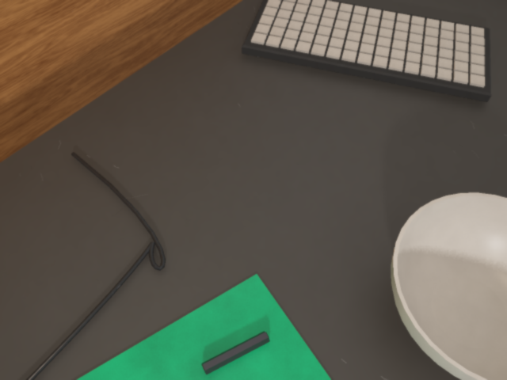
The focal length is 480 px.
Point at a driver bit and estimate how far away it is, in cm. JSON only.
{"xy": [235, 352], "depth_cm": 38.0}
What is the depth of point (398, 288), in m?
0.355
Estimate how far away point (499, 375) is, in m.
0.367
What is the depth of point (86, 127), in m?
0.527
